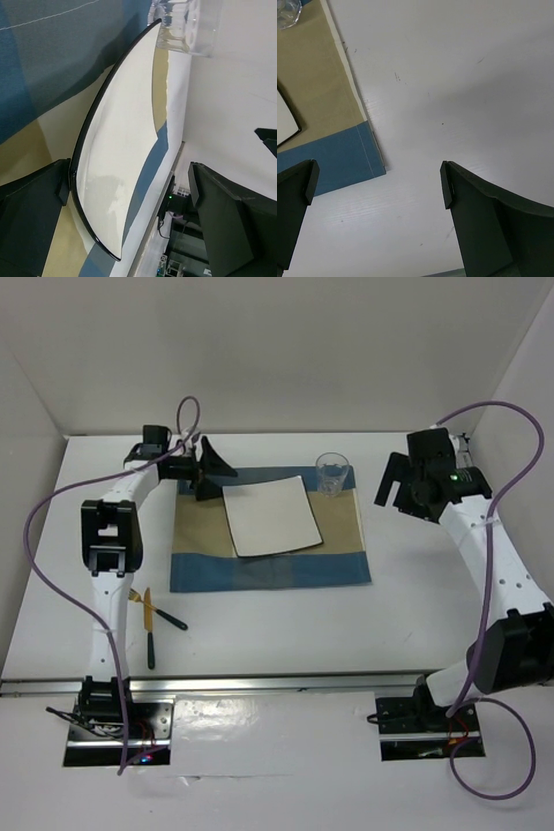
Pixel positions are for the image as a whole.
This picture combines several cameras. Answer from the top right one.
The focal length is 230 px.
[INFO] TCP to the placemat at (313, 86) along tool axis (centimeters): 20.2
[INFO] the placemat at (313, 86) L/R: left
